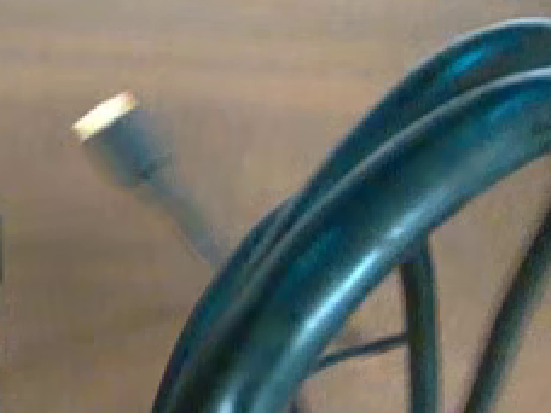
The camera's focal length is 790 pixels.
> From this vantage point, how far off is the spot at pixel (453,189)? Measure in cm. No need to be exact. Use a full sentence.
The estimated depth of the spot at pixel (453,189) from the camera is 6 centimeters.
> What's the camera depth reading for the spot at pixel (10,107)? Measure in cm. No need to be exact. Use a full sentence.
The camera depth at the spot at pixel (10,107) is 51 centimeters.
> am i right that the spot at pixel (167,341) is further from camera than the spot at pixel (61,1)
No.
> distance from camera to the spot at pixel (66,249)? Measure in cm. No need to be exact. Use a full sentence.
The estimated depth of the spot at pixel (66,249) from the camera is 47 centimeters.
